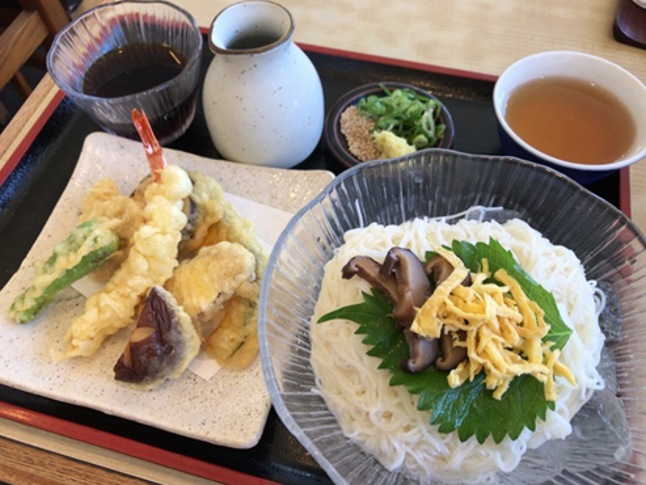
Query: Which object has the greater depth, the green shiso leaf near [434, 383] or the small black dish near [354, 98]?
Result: small black dish
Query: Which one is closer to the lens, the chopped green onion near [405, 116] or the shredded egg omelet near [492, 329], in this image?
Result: shredded egg omelet
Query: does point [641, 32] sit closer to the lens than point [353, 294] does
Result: no
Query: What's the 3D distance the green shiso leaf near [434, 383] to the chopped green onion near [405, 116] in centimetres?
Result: 22.1
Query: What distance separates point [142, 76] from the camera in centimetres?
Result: 53.6
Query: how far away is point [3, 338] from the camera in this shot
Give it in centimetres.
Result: 43.8
